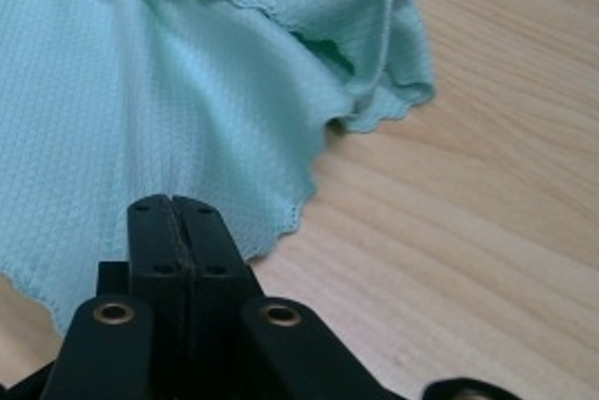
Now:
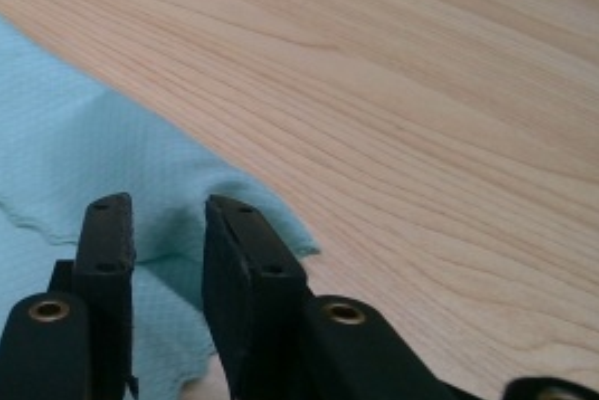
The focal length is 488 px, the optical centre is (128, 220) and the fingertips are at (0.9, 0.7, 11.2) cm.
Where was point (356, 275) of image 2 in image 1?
[455, 121]
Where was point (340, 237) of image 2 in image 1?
[441, 92]
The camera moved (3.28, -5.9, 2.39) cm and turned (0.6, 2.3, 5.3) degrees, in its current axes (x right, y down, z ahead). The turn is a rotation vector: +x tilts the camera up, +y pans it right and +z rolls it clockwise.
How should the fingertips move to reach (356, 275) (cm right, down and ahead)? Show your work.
In image 1: (455, 121)
Lens distortion: small
With the camera's turn undone = (455, 121) rotated by (-0.6, -2.3, -5.3) degrees = (417, 101)
Shift in y = 101 − 275 = -174 px
Pixels from centre = 101 − 220 = -119 px
Depth = (focal length × move down − pixels from centre × move ahead) ÷ shift = (488 × (-5.9) − (-119) × 2.39) ÷ (-174) = (-2879.2 − (-284.41)) ÷ (-174) = -2594.79 ÷ (-174) = 14.9 cm
Right of the camera = (x − centre x) × depth ÷ focal length = (356 − 128) × 14.9 ÷ 488 = 7.0 cm
Down from the camera = (y − centre y) × depth ÷ focal length = (275 − 220) × 14.9 ÷ 488 = 1.7 cm
Offset = (right, down, depth) − fingertips = (7.0, 1.7, 14.9) − (0.9, 0.7, 11.2) = (6.1, 1.0, 3.7) cm
Between the fingers? no
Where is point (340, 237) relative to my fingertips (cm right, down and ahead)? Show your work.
In image 1: (441, 92)
Lens distortion: small
With the camera's turn undone = (441, 92) rotated by (-0.6, -2.3, -5.3) degrees = (401, 74)
Shift in y = 74 − 237 = -163 px
Pixels from centre = 74 − 220 = -146 px
Depth = (focal length × move down − pixels from centre × move ahead) ÷ shift = (488 × (-5.9) − (-146) × 2.39) ÷ (-163) = (-2879.2 − (-348.94)) ÷ (-163) = -2530.26 ÷ (-163) = 15.5 cm
Right of the camera = (x − centre x) × depth ÷ focal length = (340 − 128) × 15.5 ÷ 488 = 6.7 cm
Down from the camera = (y − centre y) × depth ÷ focal length = (237 − 220) × 15.5 ÷ 488 = 0.5 cm
Offset = (right, down, depth) − fingertips = (6.7, 0.5, 15.5) − (0.9, 0.7, 11.2) = (5.8, -0.2, 4.3) cm
Between the fingers? no
